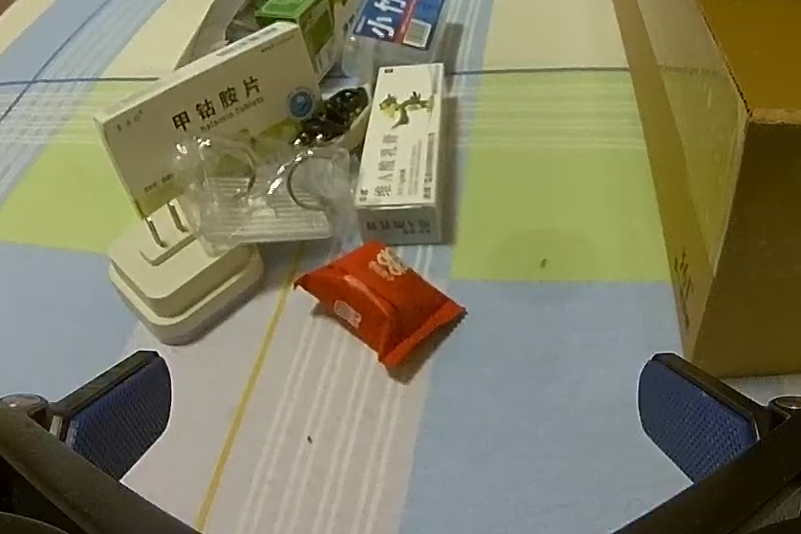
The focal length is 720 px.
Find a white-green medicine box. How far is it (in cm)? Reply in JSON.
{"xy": [207, 124], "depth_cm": 36.5}
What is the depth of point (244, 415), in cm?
28.5
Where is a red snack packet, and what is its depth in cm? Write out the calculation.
Location: (379, 296)
Edge pixels: (336, 258), (429, 342)
Size in pixels = √((429 - 336)² + (342 - 258)²) = 125 px
Real size ≈ 5.4 cm
Depth = focal length · real size / size in pixels = 720 · 5.4 / 125 = 31.1 cm
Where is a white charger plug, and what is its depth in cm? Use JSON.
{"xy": [188, 272], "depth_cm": 31.3}
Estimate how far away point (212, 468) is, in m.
0.267
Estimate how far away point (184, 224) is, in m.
0.331
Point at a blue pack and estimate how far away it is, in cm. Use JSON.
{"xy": [403, 14], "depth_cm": 44.8}
